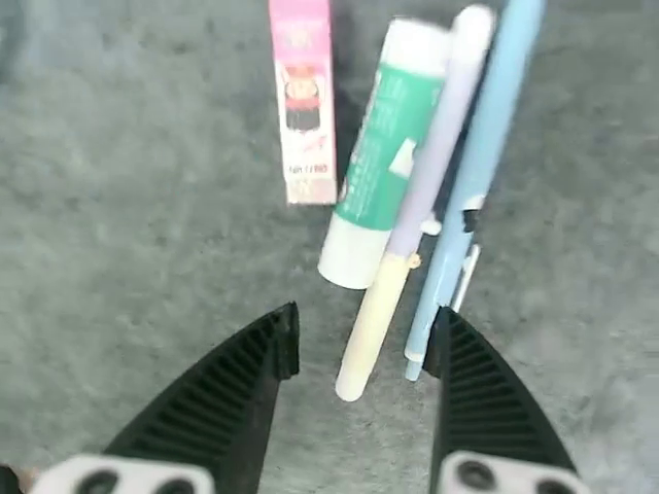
the eraser seen at x=302, y=104 depth from viewpoint ... 140 millimeters
camera depth of the spot at x=212, y=401 ... 94 millimeters
point-to-point distance the spot at x=76, y=74–the eraser seen at x=302, y=104 ... 74 millimeters
viewer distance to the spot at x=162, y=98 ... 151 millimeters
the spot at x=138, y=277 camera distance ... 171 millimeters
the spot at x=619, y=372 farther than the spot at x=416, y=148 by ... 44 millimeters
sensor-to-spot at x=617, y=427 distance ... 199 millimeters
the spot at x=76, y=74 depth estimate ... 148 millimeters
